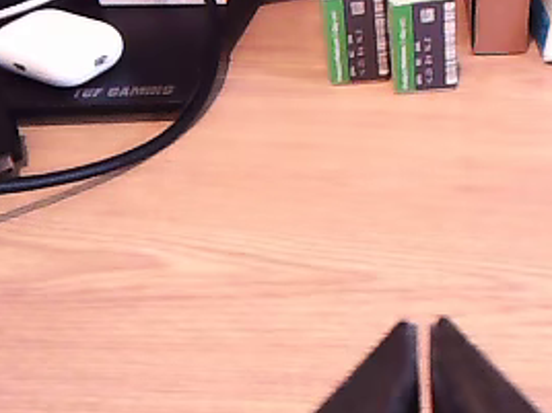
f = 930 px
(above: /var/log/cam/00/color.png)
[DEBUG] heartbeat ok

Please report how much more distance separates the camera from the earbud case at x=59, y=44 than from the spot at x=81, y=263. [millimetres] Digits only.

90

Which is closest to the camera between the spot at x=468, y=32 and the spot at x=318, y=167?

spot at x=318, y=167

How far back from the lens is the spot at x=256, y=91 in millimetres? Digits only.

469

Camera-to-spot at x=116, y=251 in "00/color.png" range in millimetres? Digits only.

371

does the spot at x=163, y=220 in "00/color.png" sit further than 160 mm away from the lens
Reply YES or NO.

YES

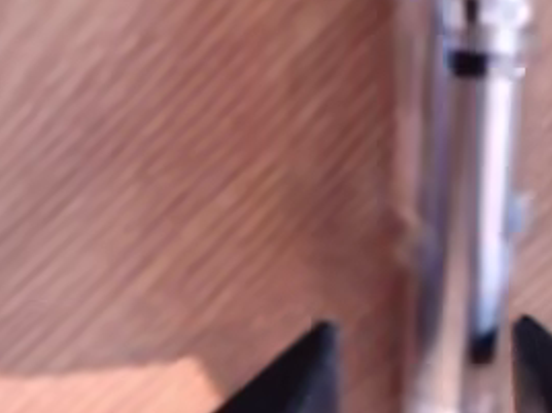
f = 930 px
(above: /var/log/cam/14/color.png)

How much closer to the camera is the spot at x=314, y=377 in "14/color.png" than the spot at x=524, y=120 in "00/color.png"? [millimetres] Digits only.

305

